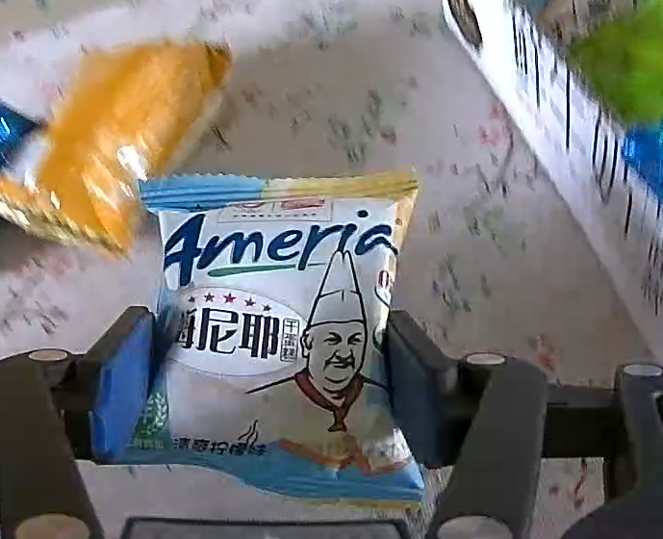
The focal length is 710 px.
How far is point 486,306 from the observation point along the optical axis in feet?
0.762

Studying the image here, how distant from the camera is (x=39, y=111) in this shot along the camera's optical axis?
358 millimetres

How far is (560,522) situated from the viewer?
7.32 inches

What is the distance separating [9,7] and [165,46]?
0.173m

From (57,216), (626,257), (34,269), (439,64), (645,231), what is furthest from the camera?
(439,64)

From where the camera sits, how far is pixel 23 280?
27.7 centimetres

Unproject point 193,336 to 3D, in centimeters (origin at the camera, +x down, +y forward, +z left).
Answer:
(1.3, 13.5, 2.6)

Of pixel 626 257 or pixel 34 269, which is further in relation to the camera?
pixel 34 269

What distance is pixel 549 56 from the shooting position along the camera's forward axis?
20.9 centimetres

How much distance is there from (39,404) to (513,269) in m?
0.185

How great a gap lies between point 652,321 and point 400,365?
113 millimetres

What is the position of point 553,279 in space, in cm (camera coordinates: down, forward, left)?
(0.5, 23.3, -7.4)

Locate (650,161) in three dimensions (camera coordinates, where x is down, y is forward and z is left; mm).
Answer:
(-24, 162, -78)

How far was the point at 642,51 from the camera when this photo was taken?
0.678 ft

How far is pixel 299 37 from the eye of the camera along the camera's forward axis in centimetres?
34.6

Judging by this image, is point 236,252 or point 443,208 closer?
point 236,252

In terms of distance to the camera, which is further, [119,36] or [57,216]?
[119,36]

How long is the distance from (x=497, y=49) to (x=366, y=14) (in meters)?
0.108

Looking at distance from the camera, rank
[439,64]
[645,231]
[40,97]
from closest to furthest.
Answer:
[645,231] < [439,64] < [40,97]

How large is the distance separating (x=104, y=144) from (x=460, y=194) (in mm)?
135

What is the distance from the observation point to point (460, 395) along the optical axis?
0.335 ft

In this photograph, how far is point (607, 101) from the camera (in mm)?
203

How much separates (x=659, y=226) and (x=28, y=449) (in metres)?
0.158
